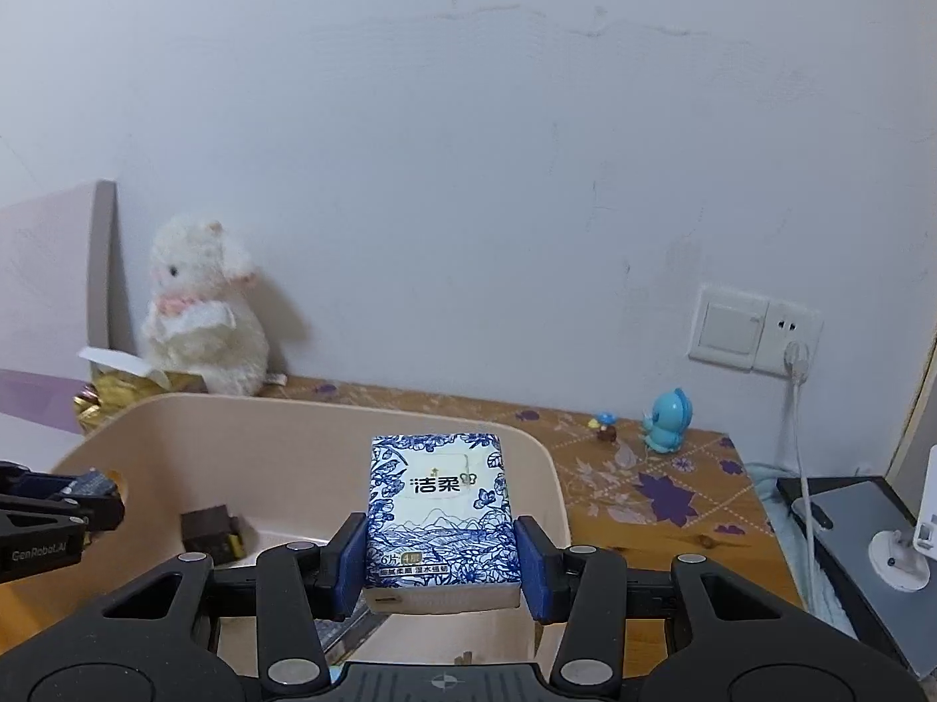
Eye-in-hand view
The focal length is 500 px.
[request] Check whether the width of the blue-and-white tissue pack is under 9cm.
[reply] Yes.
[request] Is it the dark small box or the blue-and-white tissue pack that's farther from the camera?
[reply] The dark small box.
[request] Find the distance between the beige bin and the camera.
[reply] ~34.4cm.
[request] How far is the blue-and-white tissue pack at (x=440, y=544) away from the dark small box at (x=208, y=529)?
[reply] ~27.0cm.
